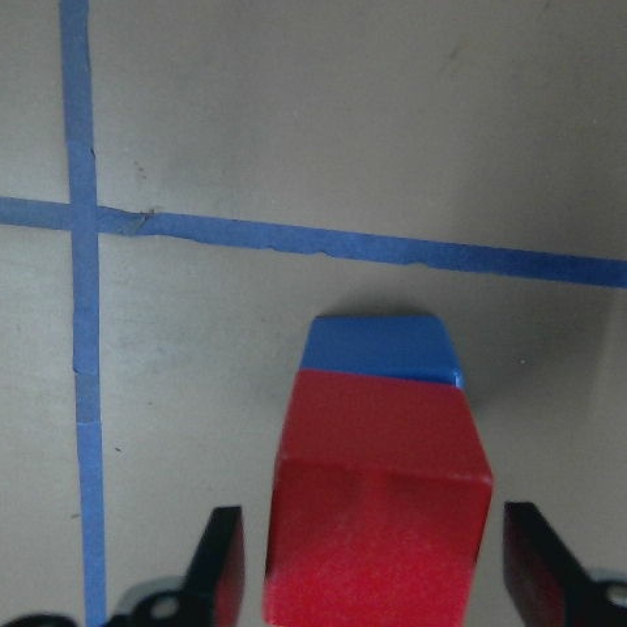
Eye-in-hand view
gap between jaw tips and the blue block seen at (400, 346)? Answer in inches.
Approximately 2.4 inches
Find: distance between gripper tips and the red block seen at (383, 477). Answer in inches.
Approximately 1.3 inches
